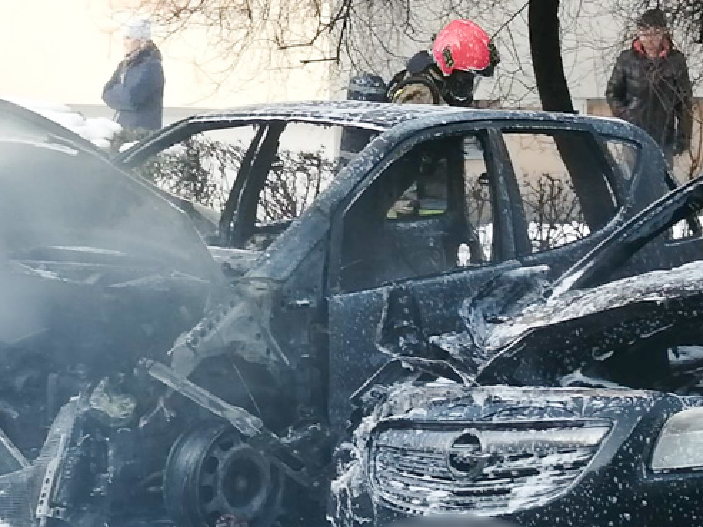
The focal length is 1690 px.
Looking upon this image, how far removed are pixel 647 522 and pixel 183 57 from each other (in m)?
13.9

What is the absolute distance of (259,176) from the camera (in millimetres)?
7601

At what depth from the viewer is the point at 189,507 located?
19.7 feet

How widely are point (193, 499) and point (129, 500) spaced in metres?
0.23

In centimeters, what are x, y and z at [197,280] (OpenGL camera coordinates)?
(-56, -6, -623)

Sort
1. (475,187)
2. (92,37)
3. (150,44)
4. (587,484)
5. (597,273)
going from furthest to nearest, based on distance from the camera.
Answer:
(92,37) > (150,44) > (475,187) > (597,273) > (587,484)

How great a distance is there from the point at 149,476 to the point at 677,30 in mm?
8501

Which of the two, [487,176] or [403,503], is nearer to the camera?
[403,503]

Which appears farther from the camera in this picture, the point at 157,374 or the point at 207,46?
the point at 207,46

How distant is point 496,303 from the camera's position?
5.41m

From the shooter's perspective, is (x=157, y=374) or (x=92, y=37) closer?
(x=157, y=374)

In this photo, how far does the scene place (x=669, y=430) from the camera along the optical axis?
4.10 meters

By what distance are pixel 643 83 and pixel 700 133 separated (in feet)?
12.6

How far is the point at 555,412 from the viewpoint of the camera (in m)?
4.21

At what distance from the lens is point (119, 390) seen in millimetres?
6026

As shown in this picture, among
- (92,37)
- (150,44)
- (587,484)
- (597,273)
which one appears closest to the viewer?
(587,484)

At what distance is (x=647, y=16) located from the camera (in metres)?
12.3

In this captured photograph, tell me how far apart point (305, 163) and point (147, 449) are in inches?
169

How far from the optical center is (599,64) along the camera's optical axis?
19262mm

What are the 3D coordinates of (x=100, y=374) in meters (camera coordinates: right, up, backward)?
(-0.90, -0.40, -6.06)

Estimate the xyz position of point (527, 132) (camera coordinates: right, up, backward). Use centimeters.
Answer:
(76, 57, -727)

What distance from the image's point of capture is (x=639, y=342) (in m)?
4.69

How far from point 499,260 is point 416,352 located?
1.43 metres
